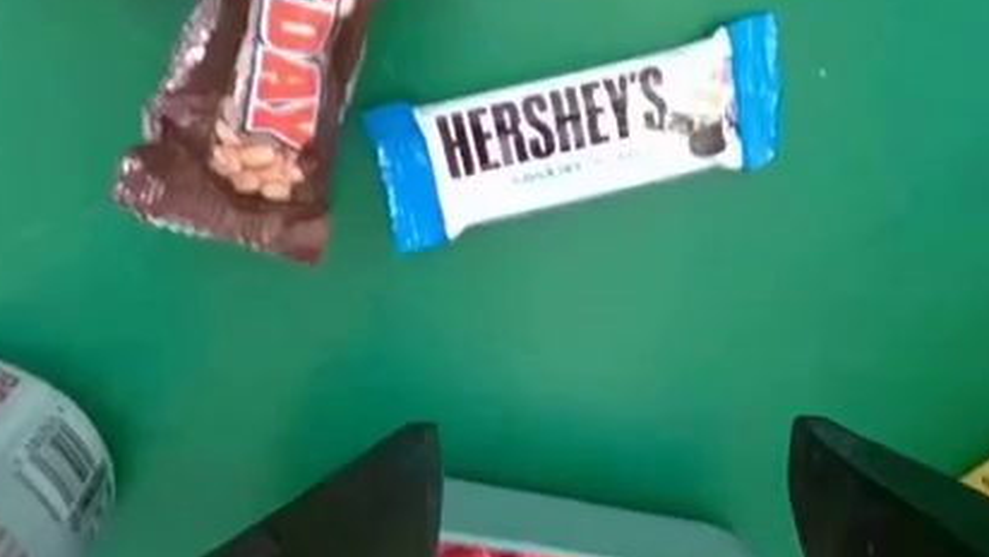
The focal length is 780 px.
### If the blue-and-white bar seen at (572, 128) were pulled directly toward the brown bar seen at (260, 85), would it move to the left or right in the image?
left

### Compared with the left side of the image, does the right side show less or more of the brown bar seen at (260, 85)?
less

